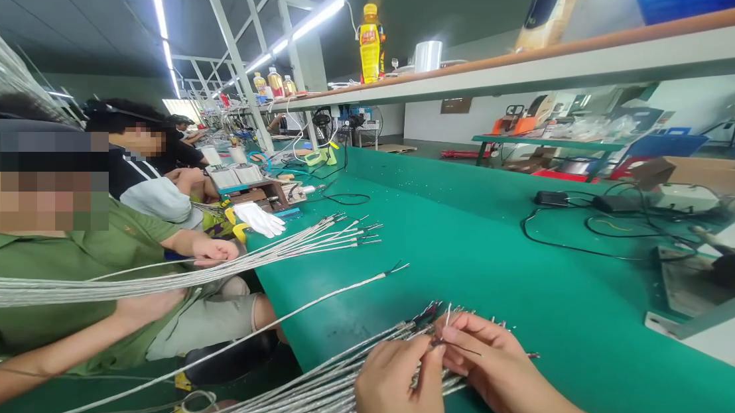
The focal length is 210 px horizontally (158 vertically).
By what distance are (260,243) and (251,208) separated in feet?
0.429

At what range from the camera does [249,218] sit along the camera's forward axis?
0.550 m

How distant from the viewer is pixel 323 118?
201.0 centimetres

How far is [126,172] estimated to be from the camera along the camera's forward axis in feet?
2.562

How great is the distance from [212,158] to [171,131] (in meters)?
0.784

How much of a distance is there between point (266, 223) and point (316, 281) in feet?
0.908

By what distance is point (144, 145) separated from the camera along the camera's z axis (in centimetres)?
84.2

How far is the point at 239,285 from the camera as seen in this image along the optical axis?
817mm

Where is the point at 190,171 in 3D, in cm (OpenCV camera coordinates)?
(-85.8, -22.3, 105.1)

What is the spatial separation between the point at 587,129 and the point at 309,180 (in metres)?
2.546

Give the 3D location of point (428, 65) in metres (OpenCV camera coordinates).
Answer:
(0.124, -0.379, 0.423)

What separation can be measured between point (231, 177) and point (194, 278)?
32.2 cm

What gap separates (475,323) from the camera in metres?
0.231

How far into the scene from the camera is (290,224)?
60.8 cm

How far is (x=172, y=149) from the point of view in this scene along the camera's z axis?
1.094 m

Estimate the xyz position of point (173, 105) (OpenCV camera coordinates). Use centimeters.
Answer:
(-546.2, -376.6, 613.4)

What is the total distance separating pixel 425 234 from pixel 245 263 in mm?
416

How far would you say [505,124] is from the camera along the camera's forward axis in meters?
2.156
